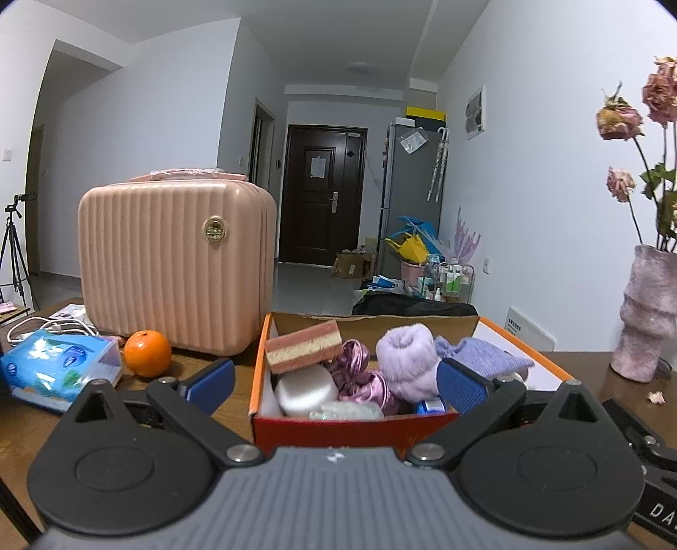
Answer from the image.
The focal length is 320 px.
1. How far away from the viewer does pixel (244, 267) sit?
about 37.0 centimeters
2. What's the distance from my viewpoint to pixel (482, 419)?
about 7.2 centimeters
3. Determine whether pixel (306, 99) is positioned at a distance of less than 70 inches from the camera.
nope
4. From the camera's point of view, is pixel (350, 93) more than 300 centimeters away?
yep
